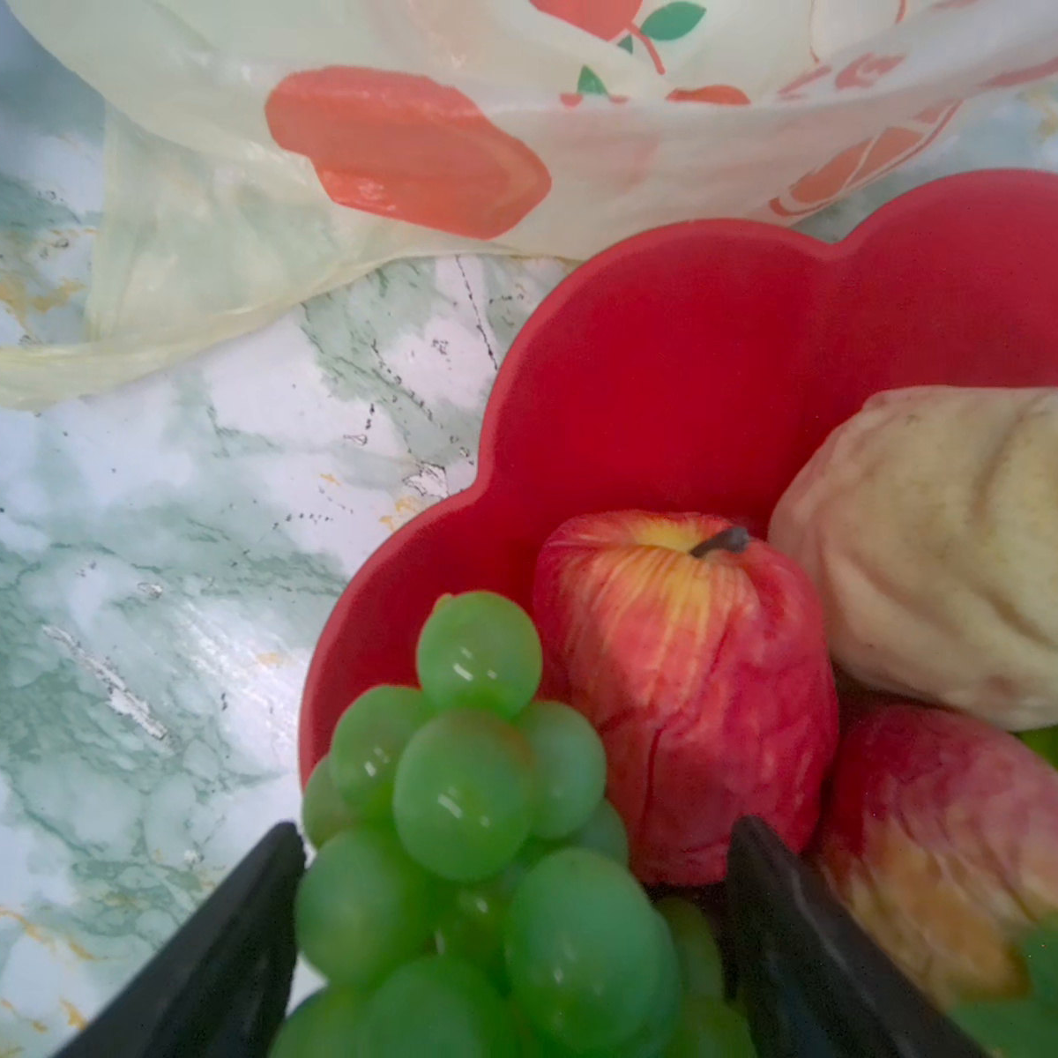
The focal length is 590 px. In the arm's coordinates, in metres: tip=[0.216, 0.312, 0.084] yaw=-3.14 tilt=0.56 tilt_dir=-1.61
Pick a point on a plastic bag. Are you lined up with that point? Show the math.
Plastic bag: pixel (328, 137)
Spot straight below the gripper: (494, 735)
Gap right in the image ≈ -0.038 m
Gap up in the image ≈ 0.130 m
Image right, in the arm's axes = (cos(yaw), sin(yaw)) = (cos(-3.14), sin(-3.14)) = (-1.000, -0.002)
Image up, in the arm's axes = (-sin(yaw), cos(yaw)) = (0.002, -1.000)
Move = gap right × image right + gap up × image up = -0.038 × (-1.000, -0.002) + 0.130 × (0.002, -1.000) = (0.038, -0.130) m
Target = tip + move = (0.216, 0.312) + (0.038, -0.130) = (0.254, 0.182) m
Distance to move = √(0.038² + (-0.130)²) = 0.135 m
Lined up (within 0.02 m)? 0.135 ≥ 0.02, so no
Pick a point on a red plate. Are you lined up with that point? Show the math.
Red plate: pixel (692, 361)
Spot straight below the gripper: (494, 735)
Gap right in the image ≈ 0.045 m
Gap up in the image ≈ 0.090 m
Image right, in the arm's axes = (cos(yaw), sin(yaw)) = (cos(-3.14), sin(-3.14)) = (-1.000, -0.002)
Image up, in the arm's axes = (-sin(yaw), cos(yaw)) = (0.002, -1.000)
Move = gap right × image right + gap up × image up = 0.045 × (-1.000, -0.002) + 0.090 × (0.002, -1.000) = (-0.045, -0.090) m
Target = tip + move = (0.216, 0.312) + (-0.045, -0.090) = (0.171, 0.222) m
Distance to move = √((-0.045)² + (-0.090)²) = 0.101 m
Lined up (within 0.02 m)? 0.101 ≥ 0.02, so no
